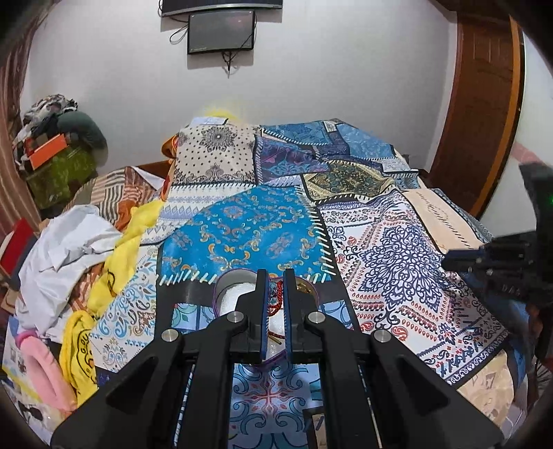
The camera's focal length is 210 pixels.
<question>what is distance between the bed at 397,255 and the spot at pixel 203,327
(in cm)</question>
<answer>23.4 cm</answer>
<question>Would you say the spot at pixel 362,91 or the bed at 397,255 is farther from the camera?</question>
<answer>the spot at pixel 362,91</answer>
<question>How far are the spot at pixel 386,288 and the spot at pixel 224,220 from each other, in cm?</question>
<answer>23.1 cm</answer>
